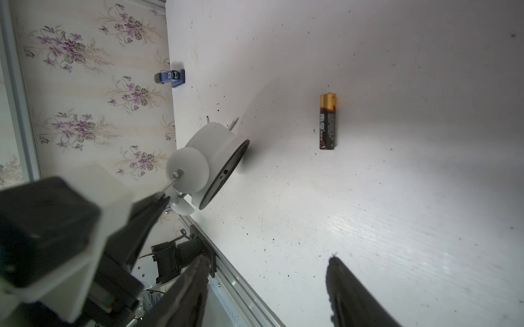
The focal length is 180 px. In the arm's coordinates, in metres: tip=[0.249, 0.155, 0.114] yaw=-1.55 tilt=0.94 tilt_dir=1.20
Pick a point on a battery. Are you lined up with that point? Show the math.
Battery: at (328, 121)
Spot straight below the gripper: (363, 211)
Offset right in the picture ~ -0.032 m
Offset up in the picture ~ 0.075 m
Picture right, in the arm's axes = (cos(yaw), sin(yaw)) = (cos(-1.55), sin(-1.55)) = (0.021, -1.000)
Picture up, in the arm's axes = (-sin(yaw), cos(yaw)) = (1.000, 0.021)
Move = offset right * picture right + offset up * picture up = -0.032 * (0.021, -1.000) + 0.075 * (1.000, 0.021) = (0.074, 0.034) m
Goal = tip + move = (0.249, 0.155) + (0.074, 0.034) = (0.323, 0.189) m
Distance to move = sqrt(0.074**2 + 0.034**2) = 0.081 m
Lined up (within 0.02 m)? 0.081 >= 0.02, so no
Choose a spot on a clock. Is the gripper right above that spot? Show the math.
Clock: at (219, 153)
Spot straight below the gripper: (363, 211)
Offset right in the picture ~ -0.159 m
Offset up in the picture ~ 0.040 m
Picture right, in the arm's axes = (cos(yaw), sin(yaw)) = (cos(-1.55), sin(-1.55)) = (0.021, -1.000)
Picture up, in the arm's axes = (-sin(yaw), cos(yaw)) = (1.000, 0.021)
Move = offset right * picture right + offset up * picture up = -0.159 * (0.021, -1.000) + 0.040 * (1.000, 0.021) = (0.037, 0.160) m
Goal = tip + move = (0.249, 0.155) + (0.037, 0.160) = (0.286, 0.315) m
Distance to move = sqrt(0.037**2 + 0.160**2) = 0.164 m
Lined up (within 0.02 m)? 0.164 >= 0.02, so no
